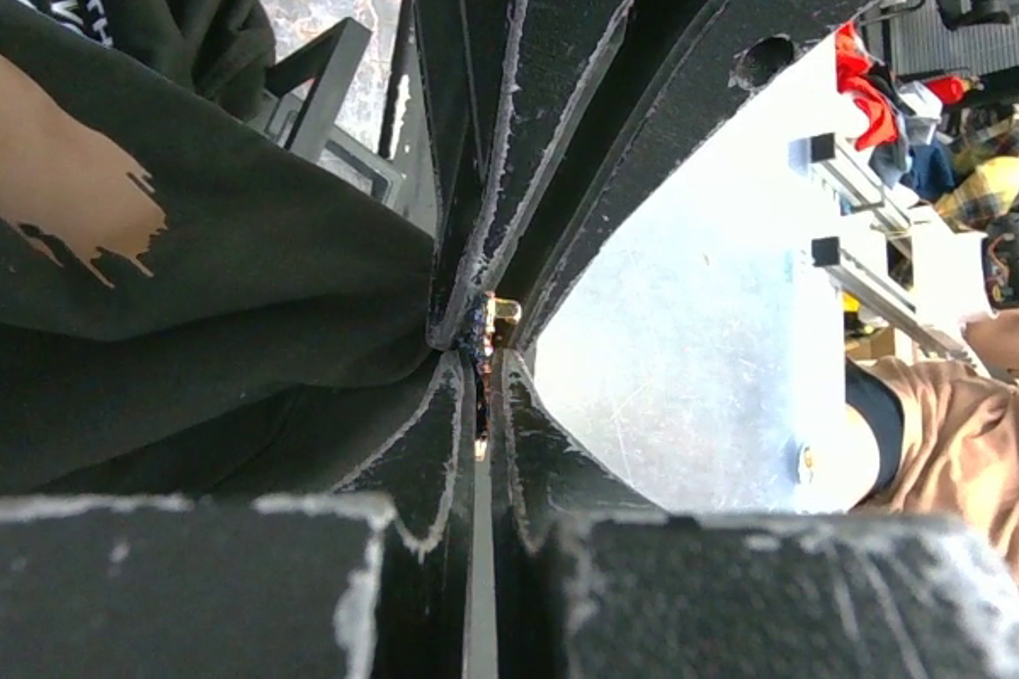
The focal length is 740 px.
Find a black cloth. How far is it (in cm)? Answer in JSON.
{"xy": [873, 399], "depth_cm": 95.7}
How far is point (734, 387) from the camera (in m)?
0.575
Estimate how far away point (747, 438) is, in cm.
58.0
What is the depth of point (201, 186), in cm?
18.9
